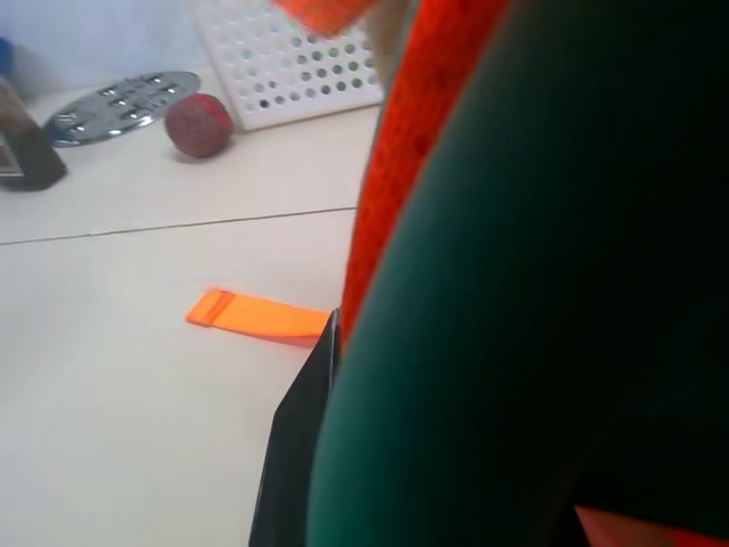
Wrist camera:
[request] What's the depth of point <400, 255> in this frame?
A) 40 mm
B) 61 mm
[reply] B
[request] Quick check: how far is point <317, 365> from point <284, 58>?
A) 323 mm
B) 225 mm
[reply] A
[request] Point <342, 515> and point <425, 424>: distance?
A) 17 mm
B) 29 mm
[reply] A
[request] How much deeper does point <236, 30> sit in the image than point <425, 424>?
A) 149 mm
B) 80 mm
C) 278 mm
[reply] C
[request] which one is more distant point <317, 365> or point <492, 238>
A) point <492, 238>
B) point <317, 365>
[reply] B
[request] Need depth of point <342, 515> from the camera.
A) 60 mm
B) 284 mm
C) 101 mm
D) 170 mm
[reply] A
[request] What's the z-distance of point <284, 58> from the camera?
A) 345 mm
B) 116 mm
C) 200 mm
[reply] A
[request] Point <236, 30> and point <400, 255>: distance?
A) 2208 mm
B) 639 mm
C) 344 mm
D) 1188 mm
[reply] C
